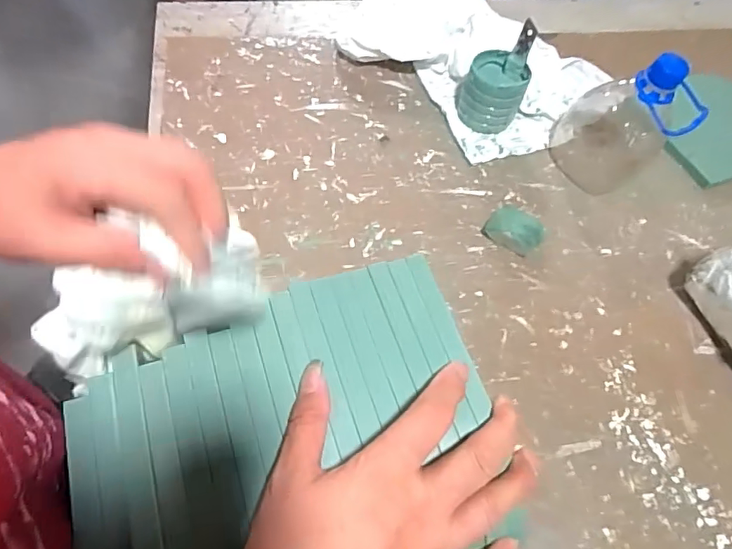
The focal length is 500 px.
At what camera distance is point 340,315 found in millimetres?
290

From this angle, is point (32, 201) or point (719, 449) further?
point (719, 449)

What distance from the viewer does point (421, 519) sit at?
219 mm

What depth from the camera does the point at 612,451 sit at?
1.365ft

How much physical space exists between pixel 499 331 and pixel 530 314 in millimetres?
37

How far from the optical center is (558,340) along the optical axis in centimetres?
46.0

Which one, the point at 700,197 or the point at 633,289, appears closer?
the point at 633,289

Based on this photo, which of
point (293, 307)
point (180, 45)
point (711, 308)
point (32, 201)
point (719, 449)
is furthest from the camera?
point (180, 45)

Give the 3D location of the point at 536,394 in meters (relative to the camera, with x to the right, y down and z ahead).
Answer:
(0.146, 0.103, 0.434)

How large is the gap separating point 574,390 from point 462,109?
32.9cm

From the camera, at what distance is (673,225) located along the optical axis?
0.544 metres

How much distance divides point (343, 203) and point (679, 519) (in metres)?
0.396

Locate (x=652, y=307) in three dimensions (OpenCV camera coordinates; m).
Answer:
(0.276, 0.032, 0.487)

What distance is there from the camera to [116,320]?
0.236 meters

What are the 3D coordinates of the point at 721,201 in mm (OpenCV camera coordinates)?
(397, -82, 564)

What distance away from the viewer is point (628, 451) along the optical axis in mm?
417

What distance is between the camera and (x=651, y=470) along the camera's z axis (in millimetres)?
411

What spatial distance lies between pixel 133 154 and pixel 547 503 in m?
0.375

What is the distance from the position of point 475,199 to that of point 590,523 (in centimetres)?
31.5

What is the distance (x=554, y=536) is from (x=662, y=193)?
15.11 inches

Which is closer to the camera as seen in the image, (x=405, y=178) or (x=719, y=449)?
(x=719, y=449)

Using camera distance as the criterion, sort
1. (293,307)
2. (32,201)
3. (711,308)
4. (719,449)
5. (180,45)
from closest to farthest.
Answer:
(32,201) < (293,307) < (719,449) < (711,308) < (180,45)

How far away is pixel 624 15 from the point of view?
2.443 ft
